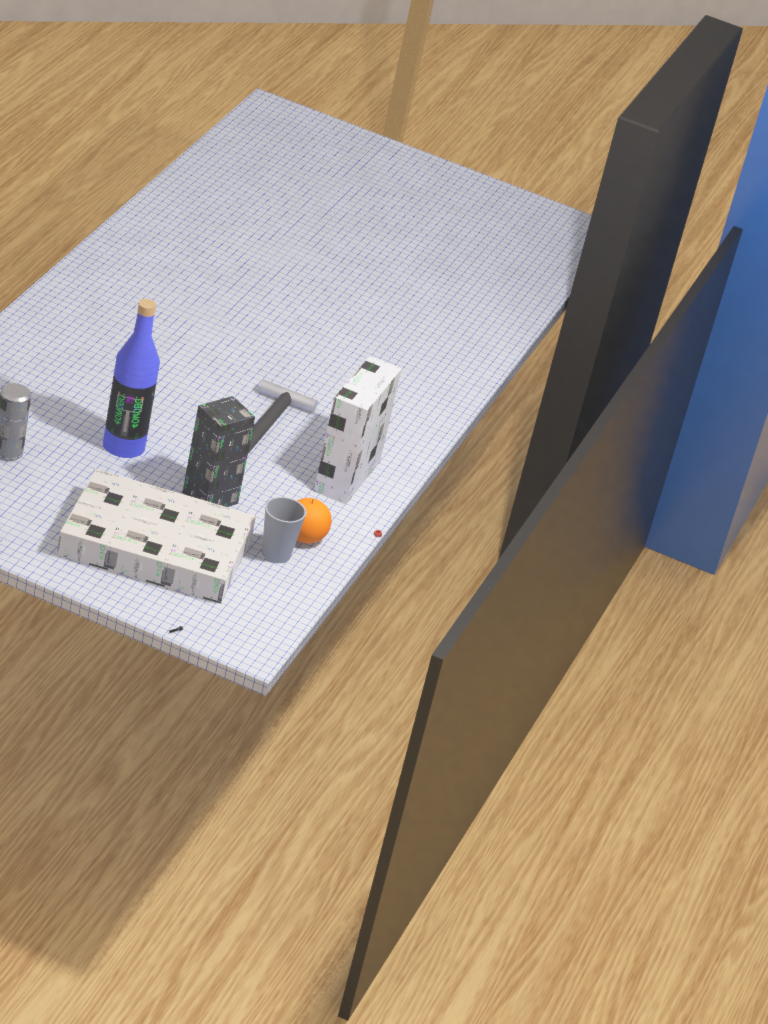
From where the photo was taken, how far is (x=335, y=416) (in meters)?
4.823

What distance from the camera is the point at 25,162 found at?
22.538ft

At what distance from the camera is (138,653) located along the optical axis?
17.900ft

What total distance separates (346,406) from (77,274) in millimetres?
801

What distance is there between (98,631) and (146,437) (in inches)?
27.68

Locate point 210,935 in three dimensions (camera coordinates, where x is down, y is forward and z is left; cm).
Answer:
(74.3, 488.3, 30.4)

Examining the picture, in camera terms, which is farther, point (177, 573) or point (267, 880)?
point (267, 880)

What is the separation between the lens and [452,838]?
5091 millimetres

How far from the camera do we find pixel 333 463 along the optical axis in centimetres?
487.6

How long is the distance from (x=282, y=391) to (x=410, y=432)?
0.247 metres

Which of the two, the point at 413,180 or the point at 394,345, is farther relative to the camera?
the point at 413,180

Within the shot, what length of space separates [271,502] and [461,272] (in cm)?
107.5

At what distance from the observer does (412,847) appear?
4.713 metres

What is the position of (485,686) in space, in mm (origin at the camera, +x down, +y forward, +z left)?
(300, 4780, -174)

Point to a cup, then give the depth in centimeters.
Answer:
(281, 528), 468.3 centimeters

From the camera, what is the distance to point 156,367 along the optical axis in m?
4.807

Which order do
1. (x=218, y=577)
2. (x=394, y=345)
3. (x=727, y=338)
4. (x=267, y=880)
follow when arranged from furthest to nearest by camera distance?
(x=727, y=338) → (x=394, y=345) → (x=267, y=880) → (x=218, y=577)

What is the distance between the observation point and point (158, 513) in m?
4.702
